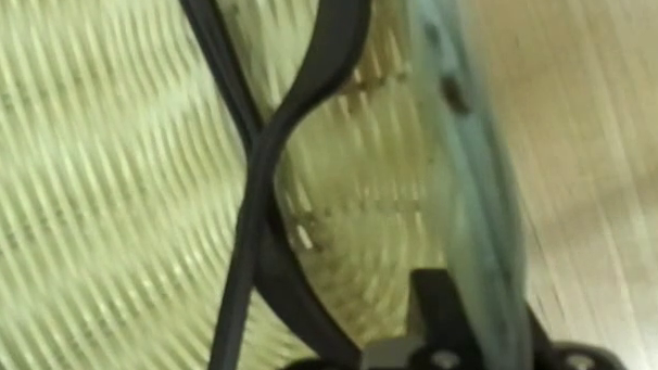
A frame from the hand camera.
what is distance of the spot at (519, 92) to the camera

About 0.279 m.

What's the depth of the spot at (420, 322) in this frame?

Close to 0.147 m.

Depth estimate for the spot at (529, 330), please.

The spot at (529, 330) sits about 0.133 m away.

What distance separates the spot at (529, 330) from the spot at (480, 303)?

It comes to 0.009 m.

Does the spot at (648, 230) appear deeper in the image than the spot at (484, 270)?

Yes.

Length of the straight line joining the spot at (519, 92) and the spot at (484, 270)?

My estimate is 0.162 m.

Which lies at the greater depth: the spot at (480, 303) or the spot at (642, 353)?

The spot at (642, 353), it's more distant.

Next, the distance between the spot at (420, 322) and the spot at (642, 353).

Approximately 0.168 m.

